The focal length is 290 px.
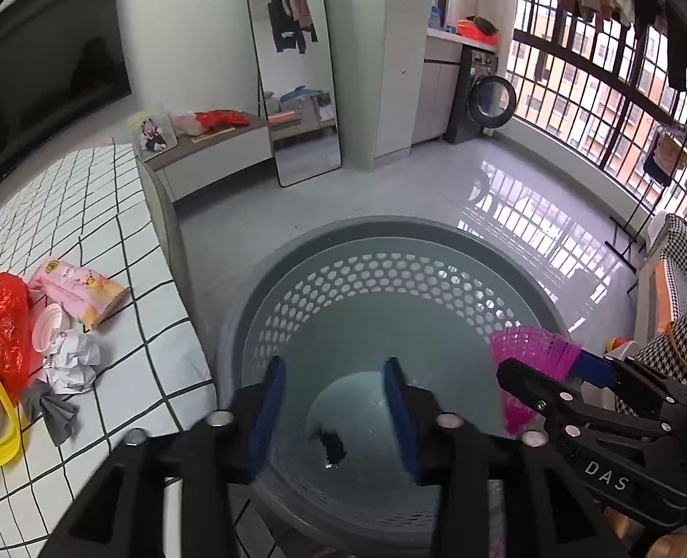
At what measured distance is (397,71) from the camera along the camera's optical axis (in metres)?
1.232

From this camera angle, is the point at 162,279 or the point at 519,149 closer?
the point at 162,279

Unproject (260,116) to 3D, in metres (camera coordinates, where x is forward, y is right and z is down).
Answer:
(1.320, -0.425, -0.855)

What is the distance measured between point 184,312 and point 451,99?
7.427ft

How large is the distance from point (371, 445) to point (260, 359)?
221mm

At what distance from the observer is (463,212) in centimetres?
145.2

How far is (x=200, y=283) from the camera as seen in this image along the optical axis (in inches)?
41.83

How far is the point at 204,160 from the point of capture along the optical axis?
1127 millimetres

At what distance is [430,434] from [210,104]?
156.8 cm

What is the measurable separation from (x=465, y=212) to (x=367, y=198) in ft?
1.761

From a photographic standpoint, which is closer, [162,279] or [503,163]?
[162,279]

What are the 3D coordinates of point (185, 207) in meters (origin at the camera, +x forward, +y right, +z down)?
(1.373, -0.843, -0.390)

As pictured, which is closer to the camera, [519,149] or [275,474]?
[275,474]

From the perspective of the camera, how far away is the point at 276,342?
0.801 feet

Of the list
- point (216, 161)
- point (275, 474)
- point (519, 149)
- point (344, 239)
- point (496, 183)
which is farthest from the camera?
point (519, 149)

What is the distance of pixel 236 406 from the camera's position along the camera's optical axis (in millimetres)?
84

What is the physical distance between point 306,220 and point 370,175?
1.816 ft

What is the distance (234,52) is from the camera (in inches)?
40.34

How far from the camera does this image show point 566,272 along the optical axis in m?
1.240

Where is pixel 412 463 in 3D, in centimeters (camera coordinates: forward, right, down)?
(6.7, 1.9, 5.0)

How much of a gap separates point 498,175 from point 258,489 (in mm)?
2221

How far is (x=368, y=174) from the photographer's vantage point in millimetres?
1621

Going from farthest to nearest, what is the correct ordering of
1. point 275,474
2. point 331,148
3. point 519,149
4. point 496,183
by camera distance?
point 519,149
point 496,183
point 331,148
point 275,474
